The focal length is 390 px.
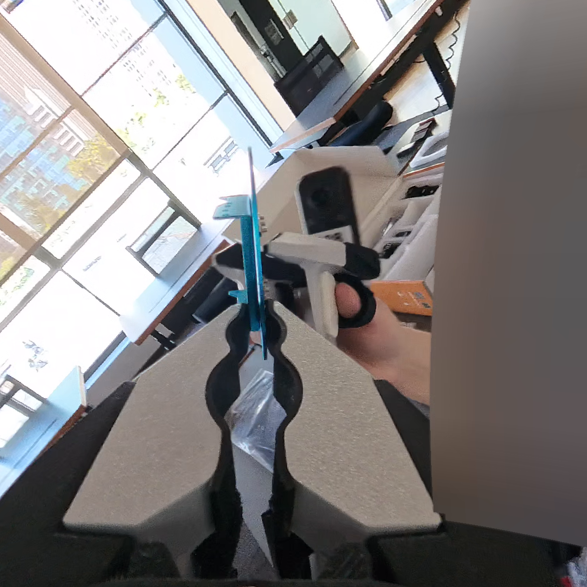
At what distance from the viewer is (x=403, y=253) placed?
74.4 cm

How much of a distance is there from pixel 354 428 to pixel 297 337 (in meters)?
0.04

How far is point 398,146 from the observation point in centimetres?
136.7

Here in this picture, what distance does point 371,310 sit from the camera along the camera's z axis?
283 millimetres

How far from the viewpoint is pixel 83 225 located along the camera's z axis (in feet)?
11.53

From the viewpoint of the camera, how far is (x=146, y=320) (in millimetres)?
1754

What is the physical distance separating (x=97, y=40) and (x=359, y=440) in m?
4.39

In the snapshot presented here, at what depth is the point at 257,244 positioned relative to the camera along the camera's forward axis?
4.88 inches

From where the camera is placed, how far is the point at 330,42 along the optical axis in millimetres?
3998

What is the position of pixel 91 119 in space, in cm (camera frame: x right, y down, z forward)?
(-178.6, -149.4, 350.2)

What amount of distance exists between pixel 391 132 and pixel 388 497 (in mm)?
3855

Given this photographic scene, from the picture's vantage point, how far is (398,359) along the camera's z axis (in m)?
0.30

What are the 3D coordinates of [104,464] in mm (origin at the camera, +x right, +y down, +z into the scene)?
(-36, 33, 68)

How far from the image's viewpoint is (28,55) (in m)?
3.24

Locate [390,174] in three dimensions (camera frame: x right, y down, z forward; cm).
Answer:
(22.3, -27.0, 98.1)
